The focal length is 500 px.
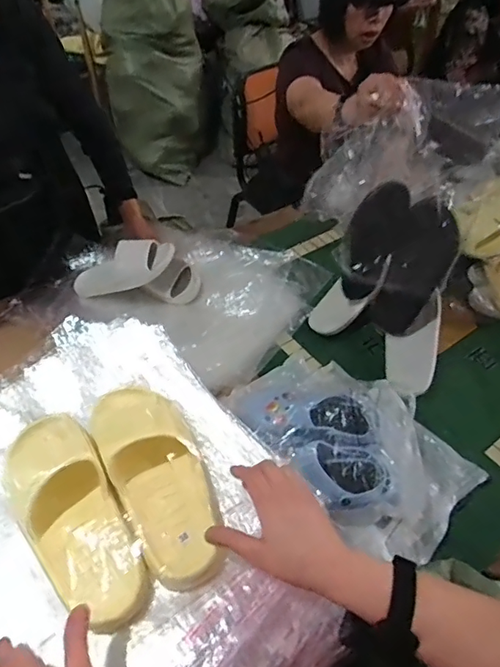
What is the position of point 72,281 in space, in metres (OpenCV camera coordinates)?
(-0.440, -0.128, 1.231)

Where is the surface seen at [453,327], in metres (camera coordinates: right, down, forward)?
(0.485, -0.015, 1.188)

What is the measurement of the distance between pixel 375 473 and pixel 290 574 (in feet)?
1.275

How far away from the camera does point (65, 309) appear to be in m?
1.148

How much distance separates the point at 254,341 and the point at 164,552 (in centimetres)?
62.0

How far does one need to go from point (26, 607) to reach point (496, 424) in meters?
0.935

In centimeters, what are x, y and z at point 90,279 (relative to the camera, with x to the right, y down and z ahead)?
(-37.1, -12.5, 115.7)

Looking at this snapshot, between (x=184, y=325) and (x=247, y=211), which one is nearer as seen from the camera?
(x=184, y=325)

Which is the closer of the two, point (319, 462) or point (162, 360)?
point (162, 360)

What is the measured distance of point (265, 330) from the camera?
3.695 ft

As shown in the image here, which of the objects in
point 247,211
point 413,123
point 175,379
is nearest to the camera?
point 175,379

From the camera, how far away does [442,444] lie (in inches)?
36.79

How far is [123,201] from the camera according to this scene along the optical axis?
3.907 ft

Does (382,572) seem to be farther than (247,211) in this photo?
No

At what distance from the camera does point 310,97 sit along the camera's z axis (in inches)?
46.15

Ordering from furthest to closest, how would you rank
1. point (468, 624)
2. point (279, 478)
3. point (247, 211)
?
point (247, 211) > point (279, 478) > point (468, 624)

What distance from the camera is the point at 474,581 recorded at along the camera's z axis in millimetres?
775

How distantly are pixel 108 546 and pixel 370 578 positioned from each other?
0.259 meters

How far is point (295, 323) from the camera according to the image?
115.6 cm

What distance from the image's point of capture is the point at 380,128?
99.1 centimetres

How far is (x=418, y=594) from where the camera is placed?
442 mm

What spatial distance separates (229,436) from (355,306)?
0.589 metres

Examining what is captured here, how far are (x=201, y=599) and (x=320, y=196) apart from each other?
105.6cm
